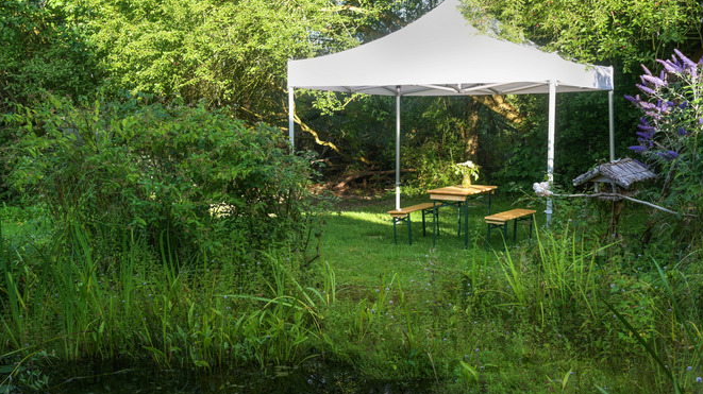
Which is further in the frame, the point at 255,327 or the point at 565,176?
the point at 565,176

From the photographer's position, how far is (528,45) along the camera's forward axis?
22.4 feet

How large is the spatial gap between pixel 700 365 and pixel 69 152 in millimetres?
3551

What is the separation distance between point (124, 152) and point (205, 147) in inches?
21.4

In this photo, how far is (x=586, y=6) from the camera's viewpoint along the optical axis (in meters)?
7.45

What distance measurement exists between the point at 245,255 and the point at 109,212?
857 mm

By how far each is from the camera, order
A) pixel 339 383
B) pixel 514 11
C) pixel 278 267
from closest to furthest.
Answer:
pixel 339 383 < pixel 278 267 < pixel 514 11

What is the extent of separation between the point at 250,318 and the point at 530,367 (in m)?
1.45

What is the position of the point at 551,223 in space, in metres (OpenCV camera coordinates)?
(1.67, 0.22, 5.42)

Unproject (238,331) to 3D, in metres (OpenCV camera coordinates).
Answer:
(-0.62, 0.74, 3.55)

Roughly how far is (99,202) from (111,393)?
1380mm

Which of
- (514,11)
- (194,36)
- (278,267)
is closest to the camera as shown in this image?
(278,267)

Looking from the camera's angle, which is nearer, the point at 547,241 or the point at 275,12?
the point at 547,241

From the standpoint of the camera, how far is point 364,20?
12614 millimetres

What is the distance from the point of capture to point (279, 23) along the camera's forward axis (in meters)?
10.3

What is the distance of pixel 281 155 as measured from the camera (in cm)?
450

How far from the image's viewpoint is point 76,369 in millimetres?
3366

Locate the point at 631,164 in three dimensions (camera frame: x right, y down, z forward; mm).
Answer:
(2159, -254, 5020)

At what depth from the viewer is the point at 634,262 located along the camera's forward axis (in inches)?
166

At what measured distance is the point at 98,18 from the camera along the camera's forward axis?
36.5 ft

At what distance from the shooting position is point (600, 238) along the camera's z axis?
4560 mm

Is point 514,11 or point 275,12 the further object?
point 275,12

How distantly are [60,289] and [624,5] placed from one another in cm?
676
